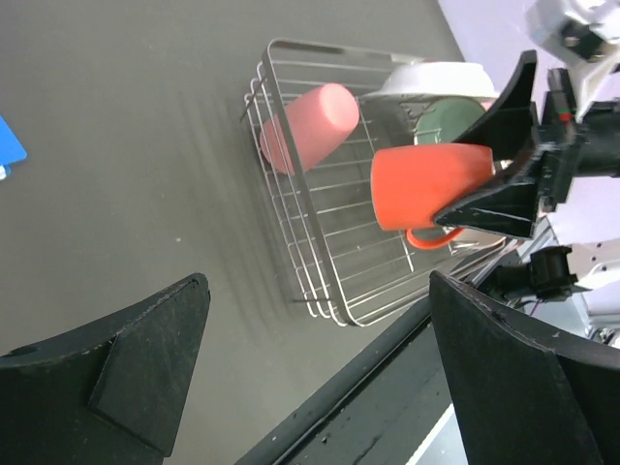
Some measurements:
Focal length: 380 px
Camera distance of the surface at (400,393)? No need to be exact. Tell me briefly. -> The depth is 51 cm.
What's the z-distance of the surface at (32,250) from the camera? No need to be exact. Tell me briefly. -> It's about 32 cm away.
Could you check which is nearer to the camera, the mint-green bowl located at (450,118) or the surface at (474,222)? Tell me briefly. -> I'd say the surface at (474,222).
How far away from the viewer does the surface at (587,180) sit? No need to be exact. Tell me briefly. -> The surface at (587,180) sits about 83 cm away.
